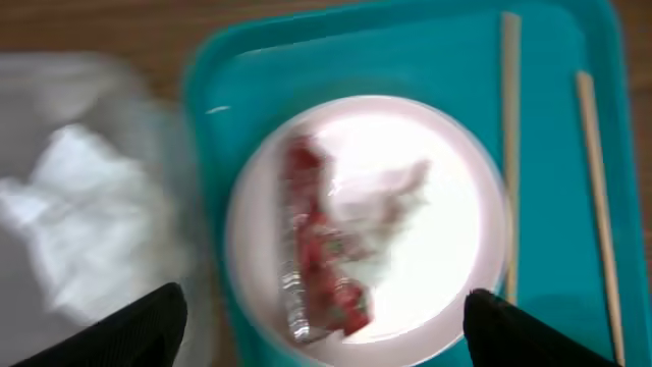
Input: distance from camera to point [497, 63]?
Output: 24 centimeters
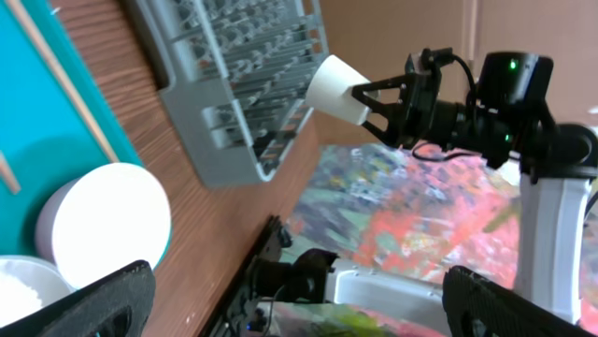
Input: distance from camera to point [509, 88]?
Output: 36 centimeters
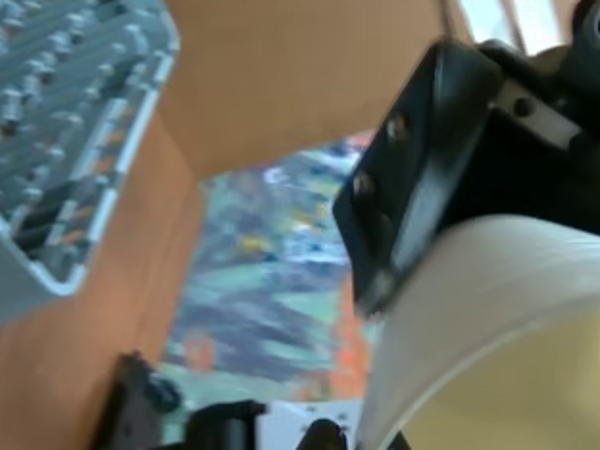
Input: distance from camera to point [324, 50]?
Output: 87 centimeters
